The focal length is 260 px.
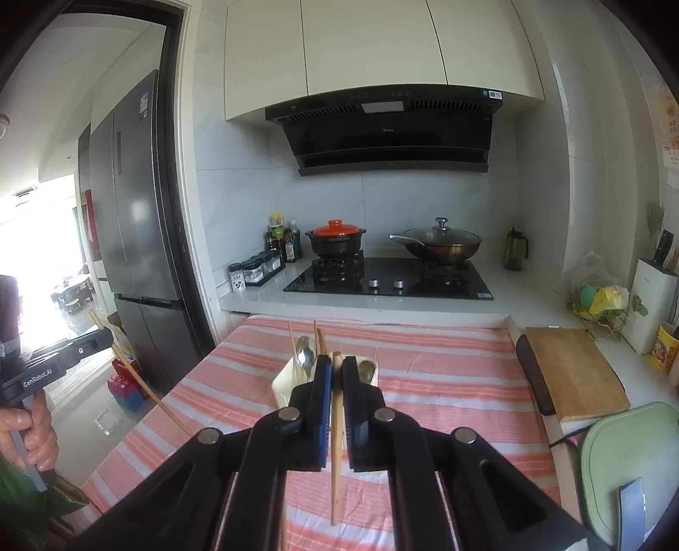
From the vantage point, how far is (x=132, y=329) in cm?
125.3

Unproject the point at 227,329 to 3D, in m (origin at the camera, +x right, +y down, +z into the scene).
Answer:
(-0.439, 0.147, 0.997)

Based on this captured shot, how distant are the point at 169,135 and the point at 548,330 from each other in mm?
1317

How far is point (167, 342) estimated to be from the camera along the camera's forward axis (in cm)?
112.0

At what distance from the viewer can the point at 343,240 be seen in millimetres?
984

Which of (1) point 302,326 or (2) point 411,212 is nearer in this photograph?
(1) point 302,326

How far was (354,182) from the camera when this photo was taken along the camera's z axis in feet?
3.89

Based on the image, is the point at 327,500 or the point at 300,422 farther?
the point at 327,500

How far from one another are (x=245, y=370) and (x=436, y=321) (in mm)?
553

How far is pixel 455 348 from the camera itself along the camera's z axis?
63.3cm

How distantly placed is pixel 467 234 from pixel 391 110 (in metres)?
0.56

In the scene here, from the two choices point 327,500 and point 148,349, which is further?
point 148,349

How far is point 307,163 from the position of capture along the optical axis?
1119mm

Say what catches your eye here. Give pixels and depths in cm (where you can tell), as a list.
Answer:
- red-lidded pot [336,240]: 97.7 cm
- wooden cutting board [573,373]
- cream utensil holder [282,388]: 42.4 cm
- fridge [140,254]: 94.6 cm
- pink striped cloth [446,373]: 55.0 cm

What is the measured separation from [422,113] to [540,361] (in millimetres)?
937

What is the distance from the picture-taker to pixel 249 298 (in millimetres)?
923

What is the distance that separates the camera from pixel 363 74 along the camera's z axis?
65.5 cm

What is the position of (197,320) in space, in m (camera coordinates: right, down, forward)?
(-0.556, 0.109, 0.947)
